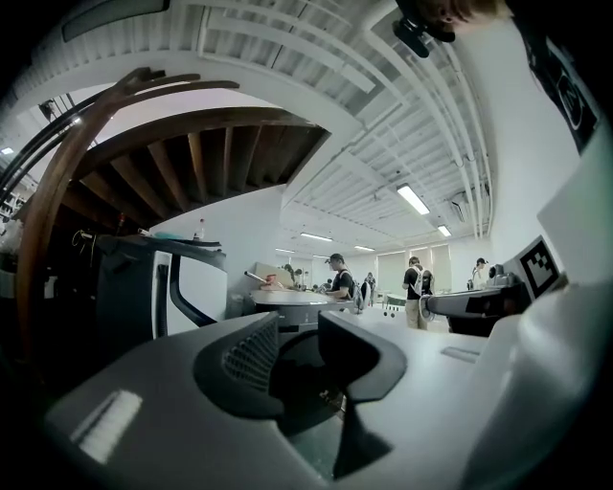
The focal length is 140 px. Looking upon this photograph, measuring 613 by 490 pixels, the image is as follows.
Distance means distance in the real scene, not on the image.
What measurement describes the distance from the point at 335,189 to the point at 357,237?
2.955 meters

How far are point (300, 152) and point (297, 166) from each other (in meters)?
0.289

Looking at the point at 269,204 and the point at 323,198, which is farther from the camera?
the point at 323,198

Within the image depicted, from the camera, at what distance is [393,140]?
1.458 metres

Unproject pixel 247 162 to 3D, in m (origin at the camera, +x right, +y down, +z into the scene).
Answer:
(-0.622, -0.903, 1.411)

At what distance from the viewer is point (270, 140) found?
4.175 feet

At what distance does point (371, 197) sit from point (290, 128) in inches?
90.76

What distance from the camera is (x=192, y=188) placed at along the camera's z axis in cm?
131.1

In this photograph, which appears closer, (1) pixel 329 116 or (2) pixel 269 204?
(1) pixel 329 116

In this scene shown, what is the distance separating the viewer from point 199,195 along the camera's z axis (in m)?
1.487

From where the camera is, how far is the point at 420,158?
1607 millimetres

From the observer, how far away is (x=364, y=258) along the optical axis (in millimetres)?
5828

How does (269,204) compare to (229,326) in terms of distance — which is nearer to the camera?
(229,326)

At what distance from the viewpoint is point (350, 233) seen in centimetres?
497.4

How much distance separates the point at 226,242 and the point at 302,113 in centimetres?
177.8

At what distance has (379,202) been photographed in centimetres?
303.0

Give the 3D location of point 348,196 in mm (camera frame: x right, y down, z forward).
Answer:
(956, -1030, 2982)

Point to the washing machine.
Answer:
[286, 299]
